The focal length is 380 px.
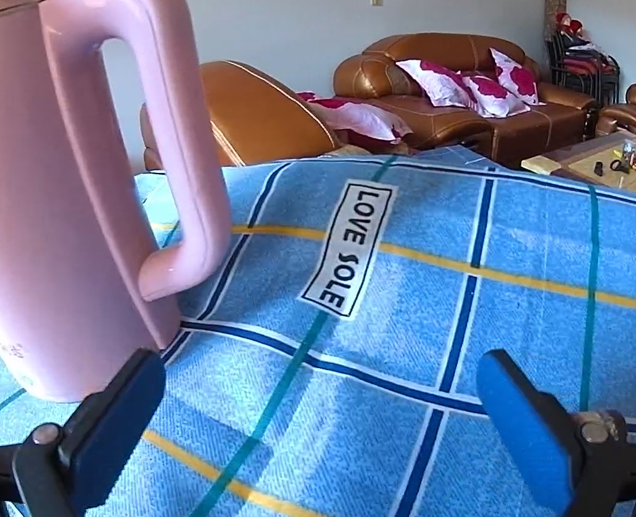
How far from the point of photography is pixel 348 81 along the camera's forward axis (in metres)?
2.13

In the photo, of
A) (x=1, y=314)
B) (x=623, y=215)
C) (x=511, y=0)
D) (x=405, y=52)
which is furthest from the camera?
(x=511, y=0)

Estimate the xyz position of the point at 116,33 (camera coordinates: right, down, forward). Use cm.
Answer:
(-8.2, -9.0, 11.8)

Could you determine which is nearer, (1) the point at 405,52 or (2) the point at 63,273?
(2) the point at 63,273

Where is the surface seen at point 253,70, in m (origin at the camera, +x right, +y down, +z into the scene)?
(-0.193, -0.557, 1.011)

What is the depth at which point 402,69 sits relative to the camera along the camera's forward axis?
2005 mm

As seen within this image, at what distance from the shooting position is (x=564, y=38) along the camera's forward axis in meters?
2.61

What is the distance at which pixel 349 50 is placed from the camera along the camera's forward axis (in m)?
2.21

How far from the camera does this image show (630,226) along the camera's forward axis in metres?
0.19

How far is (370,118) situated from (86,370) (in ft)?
4.04

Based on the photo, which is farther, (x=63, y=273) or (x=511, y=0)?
(x=511, y=0)

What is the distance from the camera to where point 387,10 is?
218.0 cm

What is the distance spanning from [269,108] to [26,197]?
33.89 inches

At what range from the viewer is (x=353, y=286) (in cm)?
22.6

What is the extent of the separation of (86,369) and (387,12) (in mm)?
2740

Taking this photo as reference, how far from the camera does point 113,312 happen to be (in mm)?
180

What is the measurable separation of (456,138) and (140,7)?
5.909 feet

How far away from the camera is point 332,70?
2219mm

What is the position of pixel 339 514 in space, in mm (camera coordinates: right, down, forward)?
(9, 104, 128)

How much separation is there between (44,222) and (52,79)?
64mm

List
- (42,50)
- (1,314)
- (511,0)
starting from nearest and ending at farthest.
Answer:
(42,50)
(1,314)
(511,0)

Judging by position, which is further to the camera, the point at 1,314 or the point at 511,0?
the point at 511,0

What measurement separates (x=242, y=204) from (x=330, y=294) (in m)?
0.11
